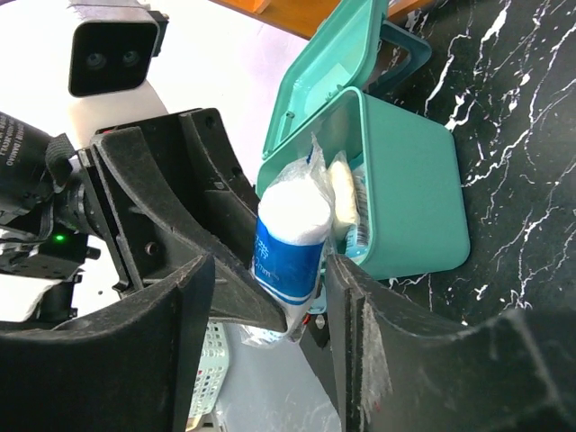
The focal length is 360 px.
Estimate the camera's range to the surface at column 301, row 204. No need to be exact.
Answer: 0.14 m
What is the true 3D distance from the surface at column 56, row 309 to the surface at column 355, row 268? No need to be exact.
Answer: 0.47 m
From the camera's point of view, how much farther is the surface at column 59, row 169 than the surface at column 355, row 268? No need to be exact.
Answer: 0.09 m
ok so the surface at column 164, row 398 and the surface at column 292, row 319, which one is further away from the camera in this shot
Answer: the surface at column 292, row 319
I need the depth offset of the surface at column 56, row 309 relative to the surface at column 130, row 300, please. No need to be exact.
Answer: 0.36 m
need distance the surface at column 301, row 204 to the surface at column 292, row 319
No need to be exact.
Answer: 0.06 m
